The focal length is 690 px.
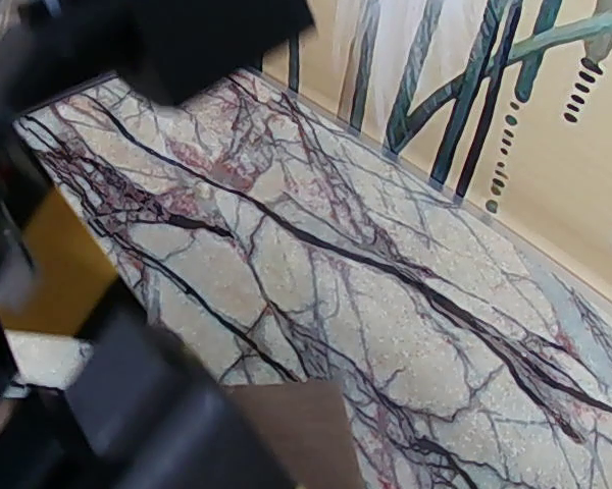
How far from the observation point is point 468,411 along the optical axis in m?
0.426

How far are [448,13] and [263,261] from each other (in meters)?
0.250

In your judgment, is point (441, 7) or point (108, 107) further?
point (108, 107)

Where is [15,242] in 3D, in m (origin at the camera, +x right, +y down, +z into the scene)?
(-0.052, 0.000, 0.117)

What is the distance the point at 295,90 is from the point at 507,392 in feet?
1.251

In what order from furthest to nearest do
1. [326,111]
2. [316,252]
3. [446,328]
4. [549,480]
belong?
[326,111] → [316,252] → [446,328] → [549,480]

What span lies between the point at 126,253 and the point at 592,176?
14.27 inches

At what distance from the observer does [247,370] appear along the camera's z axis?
423 mm

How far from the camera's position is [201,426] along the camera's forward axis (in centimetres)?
11.0

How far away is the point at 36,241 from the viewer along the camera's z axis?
8.14 inches

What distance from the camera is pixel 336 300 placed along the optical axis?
47.6cm

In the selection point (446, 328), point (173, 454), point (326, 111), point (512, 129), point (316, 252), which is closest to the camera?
point (173, 454)

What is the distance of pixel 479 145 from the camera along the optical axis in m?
0.568

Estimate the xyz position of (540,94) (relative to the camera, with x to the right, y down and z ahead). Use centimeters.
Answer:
(18.9, -11.3, 50.7)

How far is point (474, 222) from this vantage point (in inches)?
22.03

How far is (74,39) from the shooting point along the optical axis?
0.130 m

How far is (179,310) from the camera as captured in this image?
0.446 m

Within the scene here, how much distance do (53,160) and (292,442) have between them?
0.396 meters

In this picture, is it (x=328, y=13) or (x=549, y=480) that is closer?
(x=549, y=480)

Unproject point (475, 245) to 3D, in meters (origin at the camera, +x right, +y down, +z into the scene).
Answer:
(0.138, 0.002, 0.541)

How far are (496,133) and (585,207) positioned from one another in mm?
98

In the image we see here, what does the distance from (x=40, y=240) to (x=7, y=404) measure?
0.101 meters

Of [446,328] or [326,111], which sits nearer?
[446,328]
